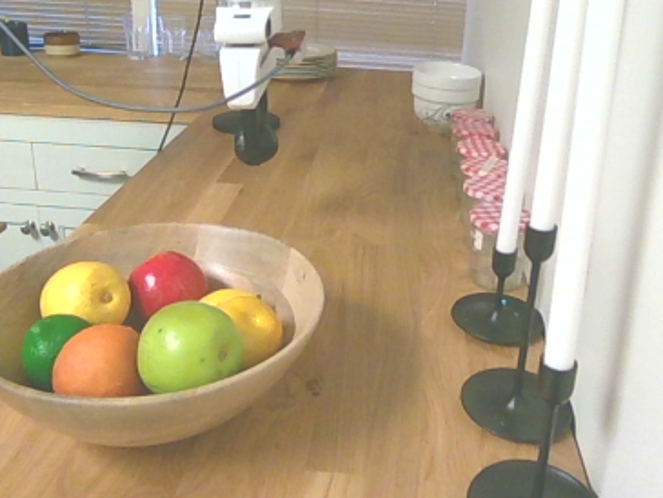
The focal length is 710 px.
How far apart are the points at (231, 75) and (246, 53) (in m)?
0.032
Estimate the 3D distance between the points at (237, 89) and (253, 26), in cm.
7.9
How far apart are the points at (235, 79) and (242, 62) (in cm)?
2.2
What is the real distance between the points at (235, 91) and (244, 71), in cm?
2.7
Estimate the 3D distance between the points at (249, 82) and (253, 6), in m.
0.100
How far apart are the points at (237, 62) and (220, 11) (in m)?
0.080
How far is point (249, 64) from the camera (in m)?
0.859
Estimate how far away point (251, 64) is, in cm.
85.9
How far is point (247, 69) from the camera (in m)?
0.860
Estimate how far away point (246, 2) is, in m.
0.884
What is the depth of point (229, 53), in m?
0.861
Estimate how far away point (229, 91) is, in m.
0.867
